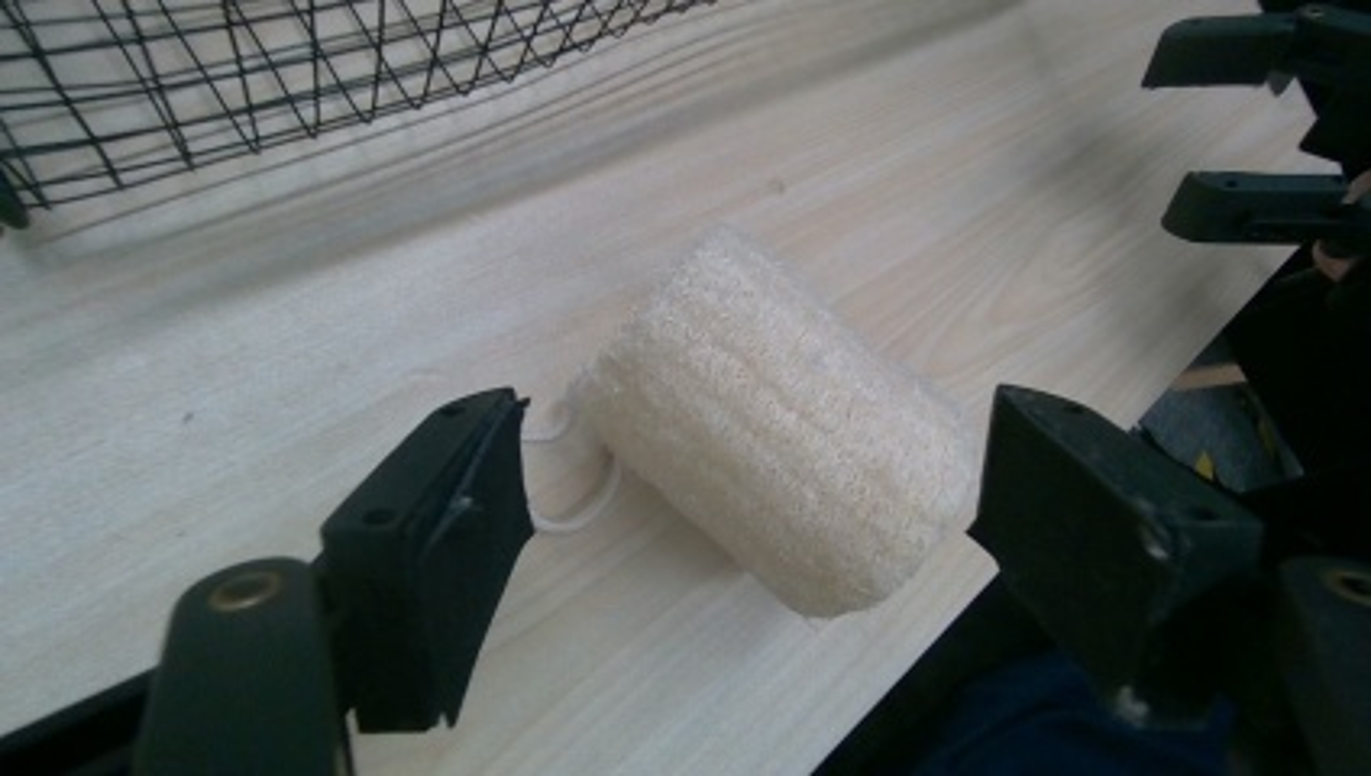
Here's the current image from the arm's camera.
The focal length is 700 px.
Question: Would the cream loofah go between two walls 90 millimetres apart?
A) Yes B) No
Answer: A

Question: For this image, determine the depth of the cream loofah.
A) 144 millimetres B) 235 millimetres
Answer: A

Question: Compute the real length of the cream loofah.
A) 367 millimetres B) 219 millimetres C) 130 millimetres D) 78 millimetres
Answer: D

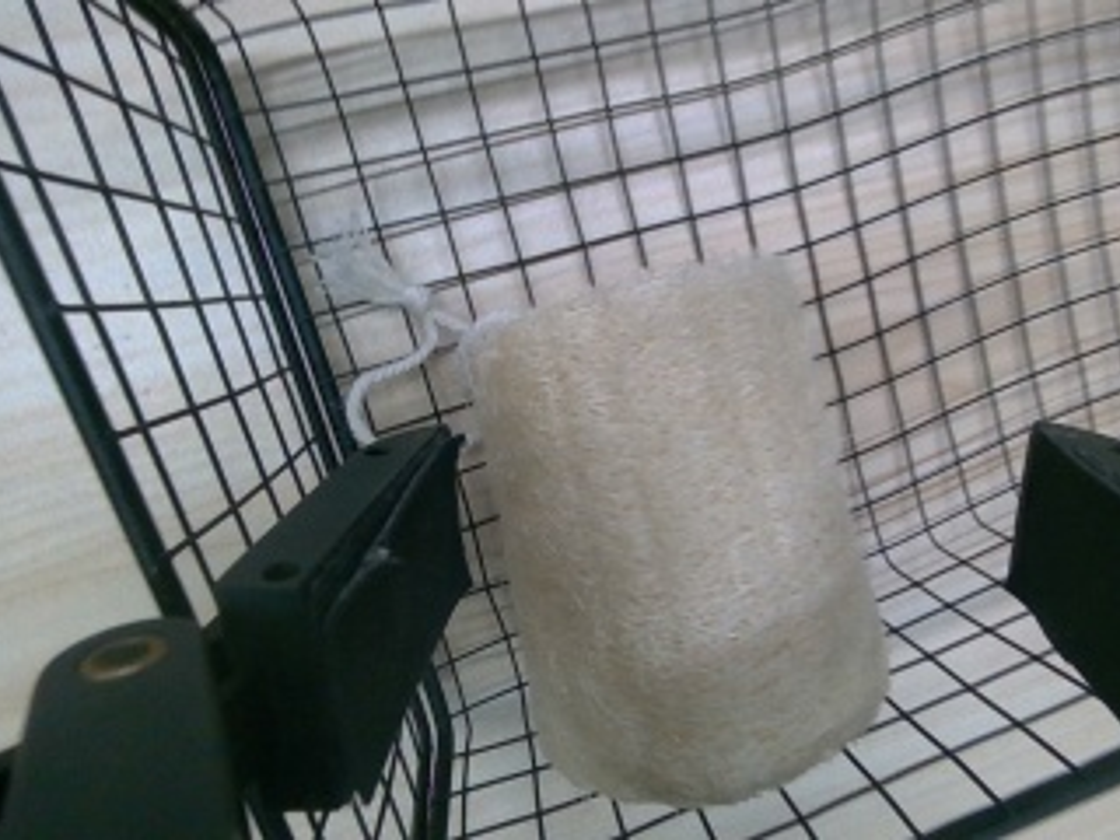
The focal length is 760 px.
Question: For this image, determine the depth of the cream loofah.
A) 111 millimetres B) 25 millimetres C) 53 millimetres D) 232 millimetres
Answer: A

